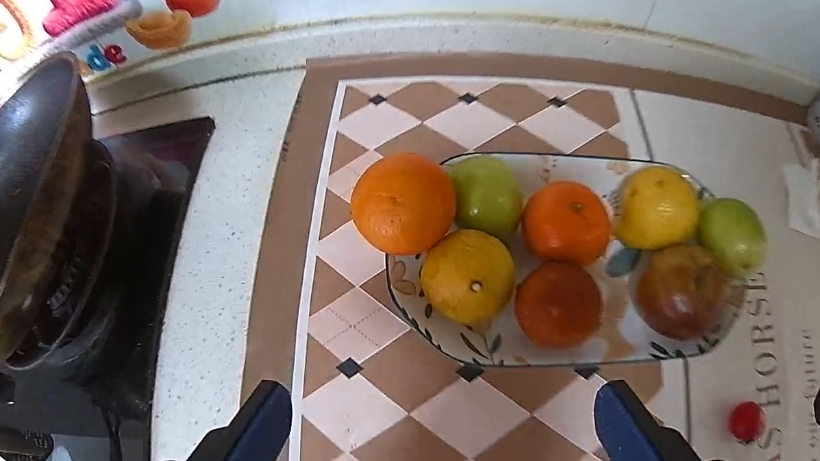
<question>If I'm facing the camera, should I look to my right or left of the bruised red apple at (683, 288) to find the green apple at (489, 195)?</question>
<answer>Right.</answer>
<question>If a visual-servo error is the yellow lemon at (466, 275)'s pixel position minus the bruised red apple at (683, 288)'s, does the x part of that error point right or left?</question>
<answer>Left.</answer>
